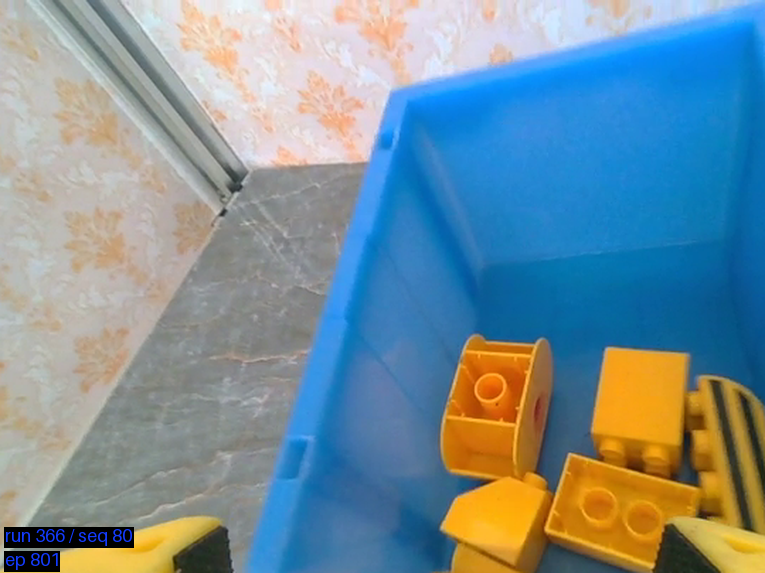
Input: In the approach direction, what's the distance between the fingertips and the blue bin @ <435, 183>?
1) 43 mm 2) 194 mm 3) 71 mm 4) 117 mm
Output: 2
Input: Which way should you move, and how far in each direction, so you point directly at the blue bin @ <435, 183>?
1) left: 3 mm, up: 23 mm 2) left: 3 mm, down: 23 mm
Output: 1
